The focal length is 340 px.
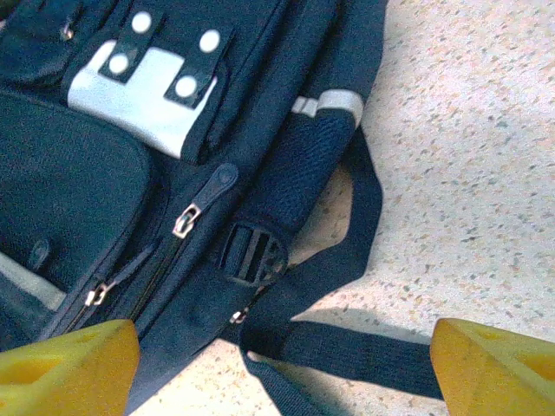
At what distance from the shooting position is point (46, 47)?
0.258 metres

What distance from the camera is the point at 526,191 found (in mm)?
175

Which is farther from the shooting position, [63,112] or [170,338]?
[63,112]

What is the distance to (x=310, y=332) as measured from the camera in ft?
0.601

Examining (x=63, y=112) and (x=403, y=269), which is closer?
(x=403, y=269)

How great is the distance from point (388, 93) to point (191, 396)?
23.3cm

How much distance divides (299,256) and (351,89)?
101 millimetres

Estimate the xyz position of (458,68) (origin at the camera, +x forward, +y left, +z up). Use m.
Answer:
(0.211, -0.113, 0.090)

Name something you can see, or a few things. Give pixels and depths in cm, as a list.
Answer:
- strap [347, 347]: 17.3 cm
- buckle [253, 253]: 17.7 cm

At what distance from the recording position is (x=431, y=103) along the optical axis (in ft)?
0.692

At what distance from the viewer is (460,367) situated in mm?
79

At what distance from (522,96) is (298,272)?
0.162 metres

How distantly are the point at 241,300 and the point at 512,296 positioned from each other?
0.447 feet

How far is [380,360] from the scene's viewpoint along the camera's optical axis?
16.9 centimetres

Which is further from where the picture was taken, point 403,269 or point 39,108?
point 39,108

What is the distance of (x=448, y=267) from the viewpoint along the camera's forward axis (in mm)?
178

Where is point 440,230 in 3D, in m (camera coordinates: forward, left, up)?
(0.185, -0.089, -0.010)

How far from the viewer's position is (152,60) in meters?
0.221
